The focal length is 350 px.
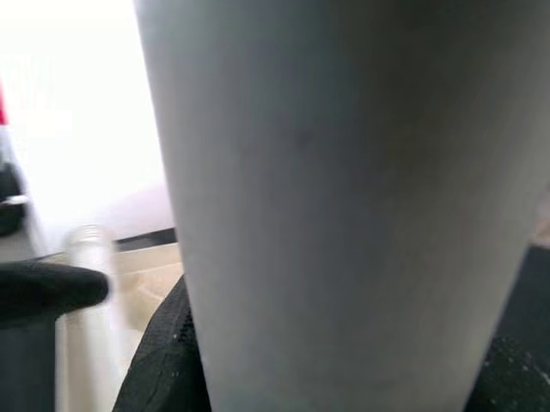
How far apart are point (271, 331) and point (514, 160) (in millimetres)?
42

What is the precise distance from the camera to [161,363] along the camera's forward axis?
0.06 m

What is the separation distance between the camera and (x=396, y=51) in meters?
0.04

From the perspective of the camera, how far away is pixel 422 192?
43mm

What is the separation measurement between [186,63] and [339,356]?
0.160 ft

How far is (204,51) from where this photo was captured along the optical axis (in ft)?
0.14

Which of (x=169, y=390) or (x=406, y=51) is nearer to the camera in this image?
(x=406, y=51)

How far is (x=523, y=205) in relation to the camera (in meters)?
0.05

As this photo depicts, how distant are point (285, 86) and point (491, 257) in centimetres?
3.8

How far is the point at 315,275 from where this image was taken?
4.9cm

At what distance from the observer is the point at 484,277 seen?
52 millimetres

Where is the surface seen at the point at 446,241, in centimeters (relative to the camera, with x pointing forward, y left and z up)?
(4.7, -2.3, -0.5)

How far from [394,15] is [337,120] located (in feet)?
0.04

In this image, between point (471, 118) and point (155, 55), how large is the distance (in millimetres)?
42

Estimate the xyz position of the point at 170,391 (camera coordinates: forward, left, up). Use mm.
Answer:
(58, 17, -31)

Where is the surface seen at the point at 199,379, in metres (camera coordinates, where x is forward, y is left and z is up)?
(0.063, 0.013, -0.032)

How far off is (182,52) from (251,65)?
0.01m

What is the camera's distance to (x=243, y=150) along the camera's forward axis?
0.05 metres

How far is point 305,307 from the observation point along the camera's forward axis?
0.05 meters
